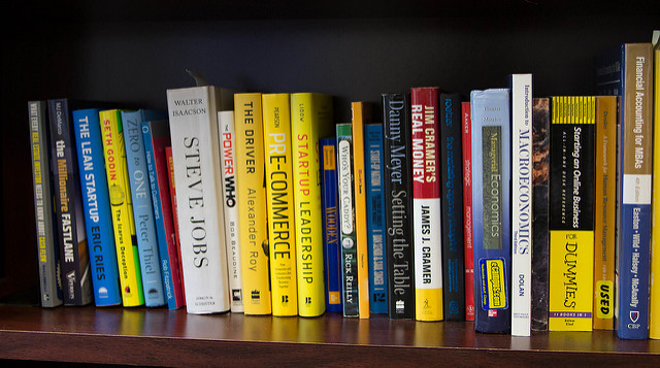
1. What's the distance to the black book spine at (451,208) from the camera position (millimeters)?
852 mm
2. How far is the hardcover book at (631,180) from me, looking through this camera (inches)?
31.7 in
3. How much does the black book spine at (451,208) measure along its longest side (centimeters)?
22.7 cm
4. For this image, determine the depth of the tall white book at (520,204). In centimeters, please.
82.1 cm
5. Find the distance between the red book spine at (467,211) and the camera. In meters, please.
0.850 m
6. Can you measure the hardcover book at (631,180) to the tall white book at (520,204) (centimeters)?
10.7 cm
